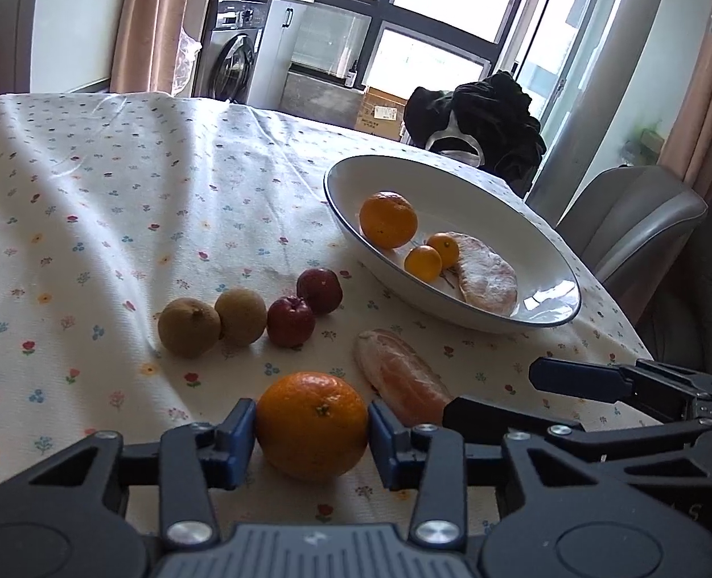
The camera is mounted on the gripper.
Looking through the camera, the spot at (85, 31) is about 733 millimetres away.
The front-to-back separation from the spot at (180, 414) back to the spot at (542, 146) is 1050 millimetres.
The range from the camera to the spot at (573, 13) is 1609 millimetres.
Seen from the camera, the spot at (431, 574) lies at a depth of 49 millimetres.
